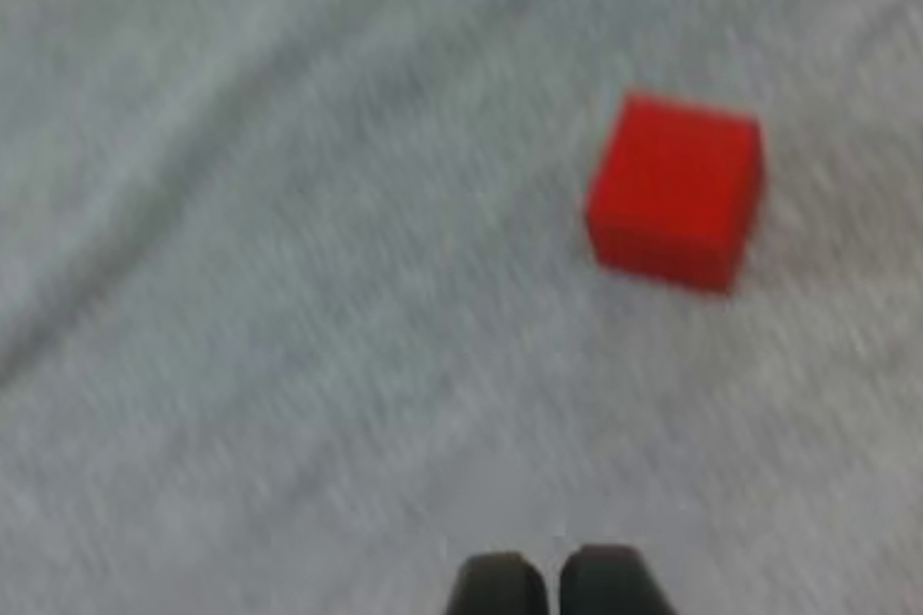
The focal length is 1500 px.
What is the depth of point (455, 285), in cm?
44.4
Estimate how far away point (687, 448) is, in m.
0.410
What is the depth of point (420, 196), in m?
0.459
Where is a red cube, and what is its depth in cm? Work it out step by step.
Pixel: (674, 191)
Endpoints: (653, 278), (696, 105)
Size in the image = √((696 − 653)² + (278 − 105)²) = 178 px
True size ≈ 5.1 cm
Distance = focal length × true size / size in the image = 1500 × 5.1 / 178 = 43.0 cm
